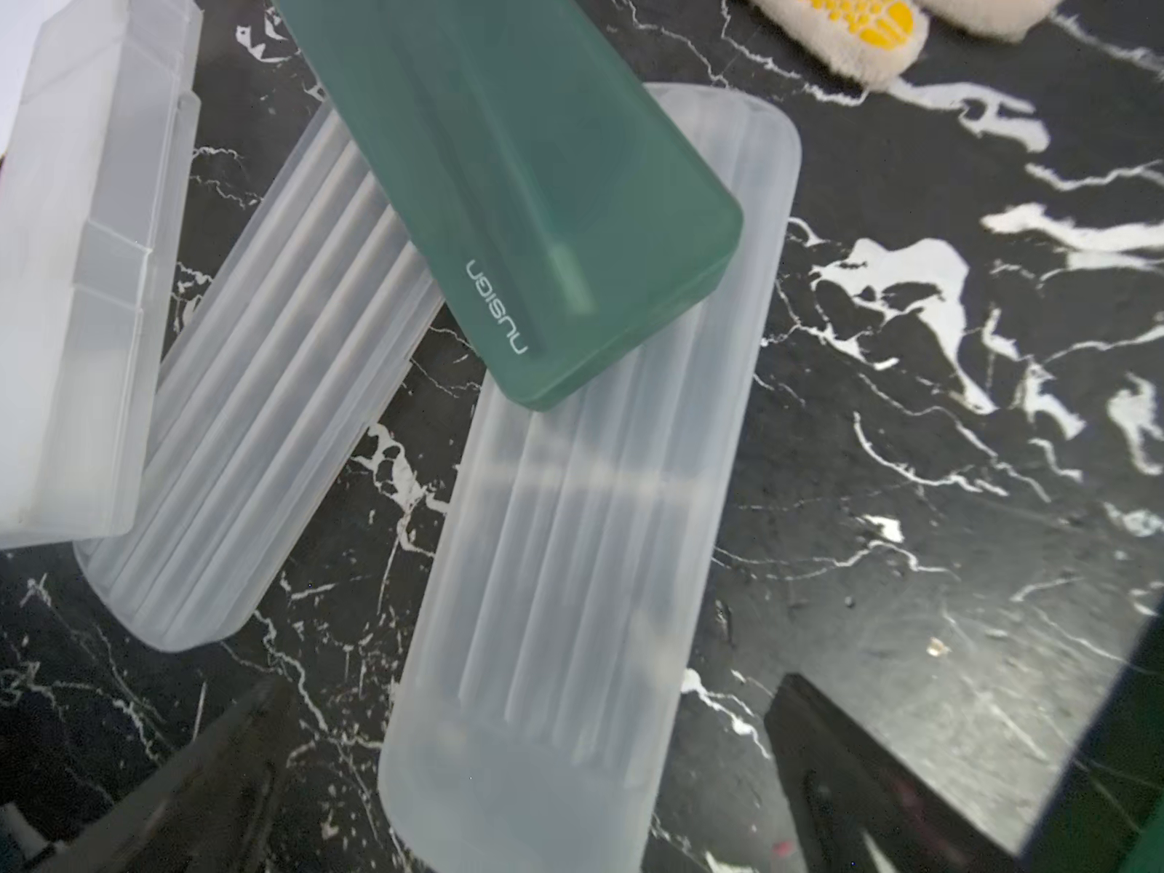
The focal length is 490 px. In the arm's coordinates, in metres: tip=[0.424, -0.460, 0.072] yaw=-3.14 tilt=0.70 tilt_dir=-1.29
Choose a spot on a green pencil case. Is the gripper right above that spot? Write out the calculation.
Green pencil case: at (519, 190)
Where the gripper would land: (577, 643)
Offset right in the image ≈ -0.006 m
Offset up in the image ≈ 0.109 m
Image right, in the arm's axes = (cos(yaw), sin(yaw)) = (cos(-3.14), sin(-3.14)) = (-1.000, -0.002)
Image up, in the arm's axes = (-sin(yaw), cos(yaw)) = (0.002, -1.000)
Move = offset right × image right + offset up × image up = -0.006 × (-1.000, -0.002) + 0.109 × (0.002, -1.000) = (0.006, -0.109) m
Goal = tip + move = (0.424, -0.460) + (0.006, -0.109) = (0.430, -0.569) m
Length of the move = √(0.006² + (-0.109)²) = 0.109 m
Lined up (within 0.02 m)? 0.109 ≥ 0.02, so no
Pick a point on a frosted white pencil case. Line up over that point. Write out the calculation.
Frosted white pencil case: at (574, 590)
Where the gripper would land: (577, 643)
Offset right in the image ≈ -0.001 m
Offset up in the image ≈ 0.014 m
Image right, in the arm's axes = (cos(yaw), sin(yaw)) = (cos(-3.14), sin(-3.14)) = (-1.000, -0.002)
Image up, in the arm's axes = (-sin(yaw), cos(yaw)) = (0.002, -1.000)
Move = offset right × image right + offset up × image up = -0.001 × (-1.000, -0.002) + 0.014 × (0.002, -1.000) = (0.001, -0.014) m
Goal = tip + move = (0.424, -0.460) + (0.001, -0.014) = (0.425, -0.474) m
Length of the move = √(0.001² + (-0.014)²) = 0.014 m
Lined up before moving (within 0.02 m)? 0.014 < 0.02, so yes
